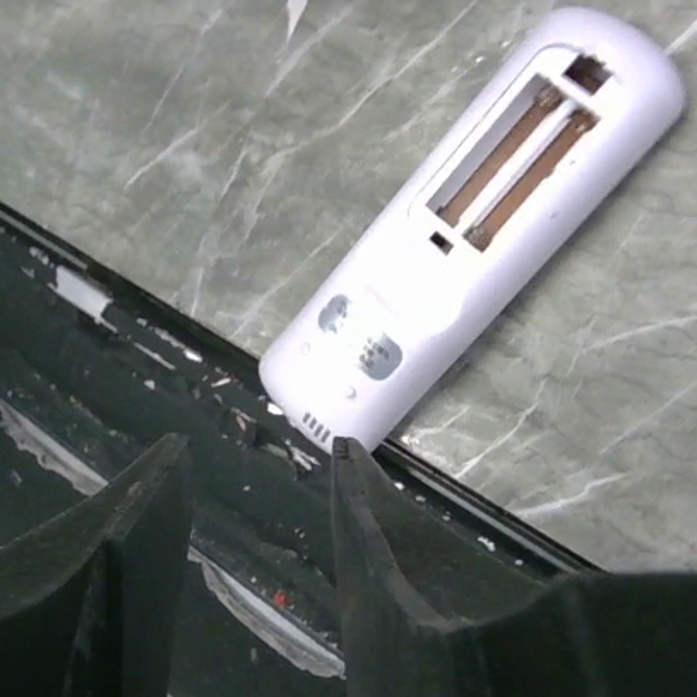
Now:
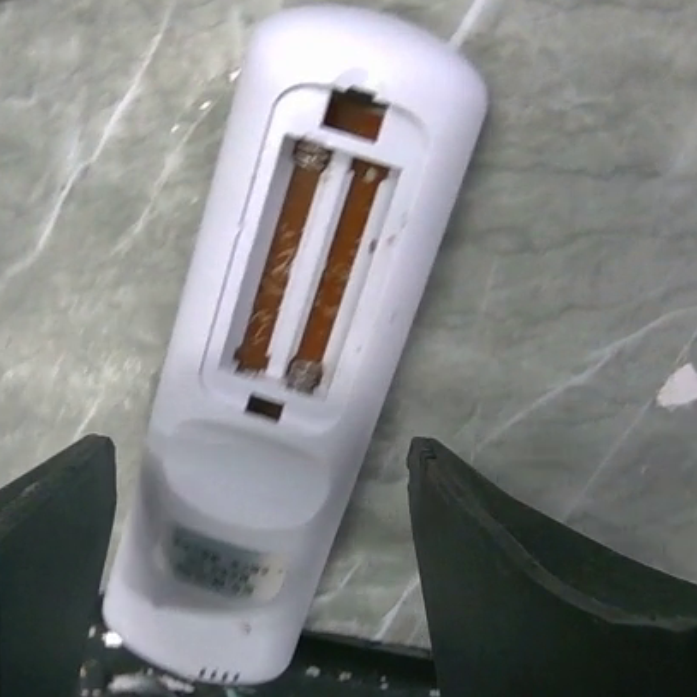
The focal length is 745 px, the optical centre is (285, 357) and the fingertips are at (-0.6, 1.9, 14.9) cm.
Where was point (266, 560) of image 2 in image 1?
[391, 348]
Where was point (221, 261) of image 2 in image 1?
[458, 138]
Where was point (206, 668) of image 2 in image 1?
[309, 415]
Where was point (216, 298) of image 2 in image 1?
[444, 160]
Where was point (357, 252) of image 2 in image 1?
[550, 174]
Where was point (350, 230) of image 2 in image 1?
[551, 157]
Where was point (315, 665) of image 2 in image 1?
[402, 483]
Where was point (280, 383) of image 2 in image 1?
[459, 234]
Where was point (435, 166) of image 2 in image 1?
[627, 124]
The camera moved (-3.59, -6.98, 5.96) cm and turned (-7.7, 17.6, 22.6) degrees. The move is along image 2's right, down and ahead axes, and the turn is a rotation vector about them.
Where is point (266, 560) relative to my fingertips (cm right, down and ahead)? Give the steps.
Same point in image 1: (391, 348)
Lens distortion: small
Corrected for the turn = (391, 348) rotated by (7.7, -17.6, -22.6) degrees = (134, 253)
Shift in y = 253 - 560 = -307 px
Pixels from centre = 253 - 357 = -104 px
Depth = (focal length * move down - pixels from centre * move ahead) / shift = (745 * (-6.98) - (-104) * 5.96) / (-307) = (-5200.1 - (-619.84)) / (-307) = -4580.26 / (-307) = 14.9 cm
Right of the camera = (x - centre x) * depth / focal length = (266 - 285) * 14.9 / 745 = -0.4 cm
Down from the camera = (y - centre y) * depth / focal length = (560 - 357) * 14.9 / 745 = 4.1 cm
Offset = (right, down, depth) - fingertips = (-0.4, 4.1, 14.9) - (-0.6, 1.9, 14.9) = (0.2, 2.2, 0.0) cm
Between the fingers? maybe
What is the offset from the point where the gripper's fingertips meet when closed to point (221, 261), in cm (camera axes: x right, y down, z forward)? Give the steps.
Same point in image 1: (458, 138)
Lens distortion: small
Corrected for the turn = (458, 138) rotated by (7.7, -17.6, -22.6) degrees = (112, 20)
Shift in y = 20 - 261 = -241 px
Pixels from centre = 20 - 357 = -337 px
Depth = (focal length * move down - pixels from centre * move ahead) / shift = (745 * (-6.98) - (-337) * 5.96) / (-241) = (-5200.1 - (-2008.52)) / (-241) = -3191.58 / (-241) = 13.2 cm
Right of the camera = (x - centre x) * depth / focal length = (221 - 285) * 13.2 / 745 = -1.1 cm
Down from the camera = (y - centre y) * depth / focal length = (261 - 357) * 13.2 / 745 = -1.7 cm
Offset = (right, down, depth) - fingertips = (-1.1, -1.7, 13.2) - (-0.6, 1.9, 14.9) = (-0.5, -3.6, -1.7) cm
Between the fingers? no
